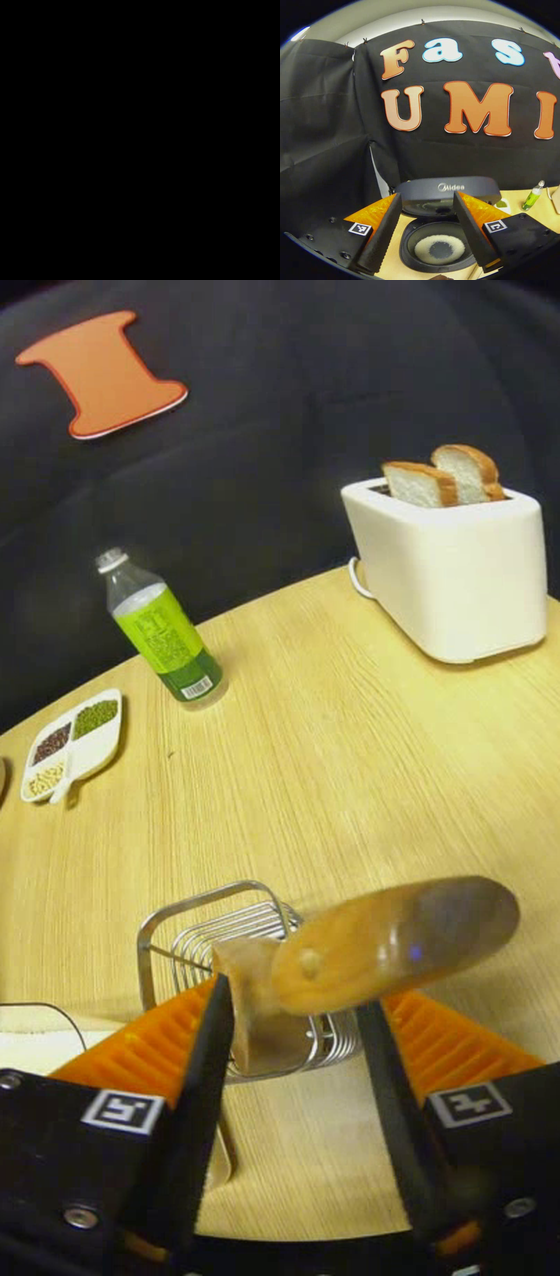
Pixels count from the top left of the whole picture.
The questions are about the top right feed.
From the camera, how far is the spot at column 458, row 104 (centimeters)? 59.6
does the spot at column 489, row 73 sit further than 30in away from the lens no
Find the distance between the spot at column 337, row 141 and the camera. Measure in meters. 0.718
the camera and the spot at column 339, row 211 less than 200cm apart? yes
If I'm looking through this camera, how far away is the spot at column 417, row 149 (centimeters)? 83.8
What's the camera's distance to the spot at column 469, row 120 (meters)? 0.595
